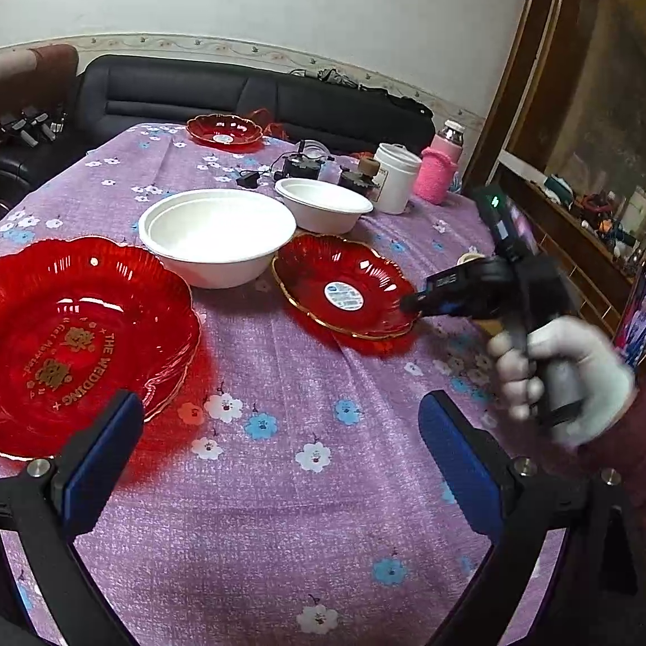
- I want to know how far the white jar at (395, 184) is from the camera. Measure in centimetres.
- Around 55.1 cm.
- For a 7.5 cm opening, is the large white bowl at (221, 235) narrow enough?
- nope
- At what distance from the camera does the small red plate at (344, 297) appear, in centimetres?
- It's roughly 36.9 cm from the lens.
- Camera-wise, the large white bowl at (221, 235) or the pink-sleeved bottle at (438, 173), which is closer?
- Closer: the large white bowl
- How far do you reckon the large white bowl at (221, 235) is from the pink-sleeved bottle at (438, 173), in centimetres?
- Somewhere around 51.6 cm.
